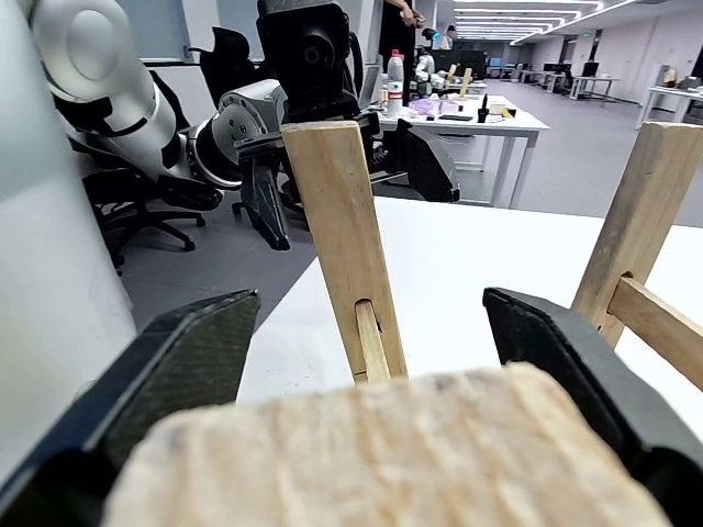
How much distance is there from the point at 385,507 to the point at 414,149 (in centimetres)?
18.3

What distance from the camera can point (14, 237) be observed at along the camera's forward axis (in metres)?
0.170

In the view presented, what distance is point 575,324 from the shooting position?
0.068 m

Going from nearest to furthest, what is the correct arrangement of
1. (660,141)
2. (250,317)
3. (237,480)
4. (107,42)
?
1. (237,480)
2. (250,317)
3. (660,141)
4. (107,42)

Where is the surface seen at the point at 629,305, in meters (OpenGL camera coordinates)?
(0.152, -0.015, -0.191)

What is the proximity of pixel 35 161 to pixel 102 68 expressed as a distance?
97 millimetres

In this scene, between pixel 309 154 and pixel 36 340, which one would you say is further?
pixel 36 340

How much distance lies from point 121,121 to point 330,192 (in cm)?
25.4

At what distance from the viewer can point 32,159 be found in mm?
177

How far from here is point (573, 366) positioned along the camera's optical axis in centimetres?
6.0

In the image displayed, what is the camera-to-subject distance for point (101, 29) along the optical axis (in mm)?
217

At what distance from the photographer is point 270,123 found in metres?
0.262

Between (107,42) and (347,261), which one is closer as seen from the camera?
(347,261)

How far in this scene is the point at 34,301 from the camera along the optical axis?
179 millimetres

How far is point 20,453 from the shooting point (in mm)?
169

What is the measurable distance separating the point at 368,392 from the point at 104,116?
1.070 ft

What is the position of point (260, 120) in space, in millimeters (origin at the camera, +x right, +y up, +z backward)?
(-82, 126, -263)

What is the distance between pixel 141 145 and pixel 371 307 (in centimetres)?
28.6

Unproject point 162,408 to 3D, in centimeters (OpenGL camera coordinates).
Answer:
(-3.6, -2.3, -6.0)

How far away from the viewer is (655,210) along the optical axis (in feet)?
0.582

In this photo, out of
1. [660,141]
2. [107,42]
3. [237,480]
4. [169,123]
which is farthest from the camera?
[169,123]

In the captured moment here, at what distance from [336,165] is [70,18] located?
22.2cm

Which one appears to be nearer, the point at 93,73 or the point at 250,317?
the point at 250,317
